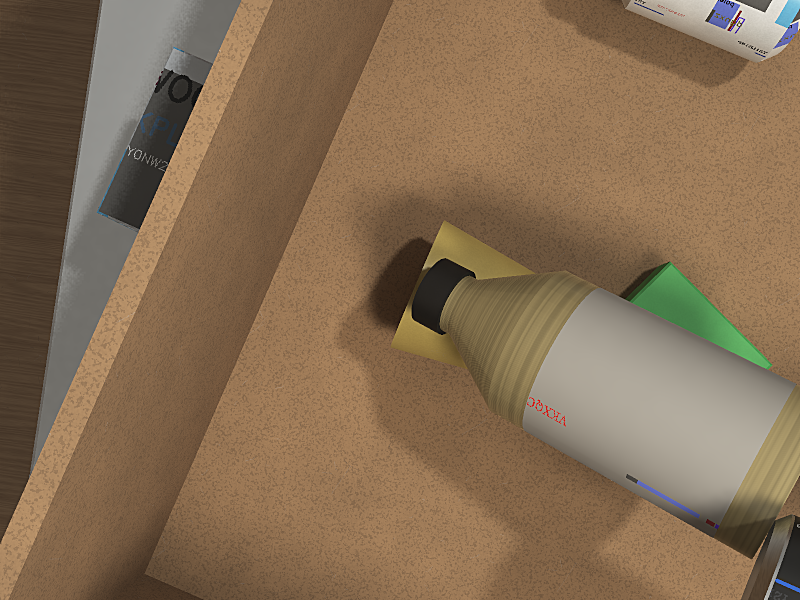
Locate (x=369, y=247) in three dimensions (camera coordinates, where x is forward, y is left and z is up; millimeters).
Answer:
(513, 15, 27)

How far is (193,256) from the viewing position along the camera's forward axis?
1.096 ft

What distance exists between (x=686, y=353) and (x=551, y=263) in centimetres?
14.8

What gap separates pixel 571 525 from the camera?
50.4 cm

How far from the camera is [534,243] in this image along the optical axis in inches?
20.20

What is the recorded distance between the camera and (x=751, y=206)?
51.4 cm

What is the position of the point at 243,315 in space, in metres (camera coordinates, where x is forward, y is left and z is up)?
(0.474, 0.073, -0.007)

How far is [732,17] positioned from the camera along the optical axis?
0.463 metres

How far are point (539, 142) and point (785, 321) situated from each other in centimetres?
15.3

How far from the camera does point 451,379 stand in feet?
1.670

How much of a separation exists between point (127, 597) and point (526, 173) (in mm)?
279

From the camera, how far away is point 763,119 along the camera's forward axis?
517 mm

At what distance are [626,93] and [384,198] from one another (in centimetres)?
13.4

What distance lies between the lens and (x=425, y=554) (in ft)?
1.653

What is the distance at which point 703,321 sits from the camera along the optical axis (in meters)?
0.487

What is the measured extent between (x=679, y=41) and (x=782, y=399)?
0.759 ft

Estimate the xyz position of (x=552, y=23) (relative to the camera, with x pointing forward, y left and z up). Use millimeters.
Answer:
(520, -78, 141)

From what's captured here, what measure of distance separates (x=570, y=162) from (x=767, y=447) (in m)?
0.209
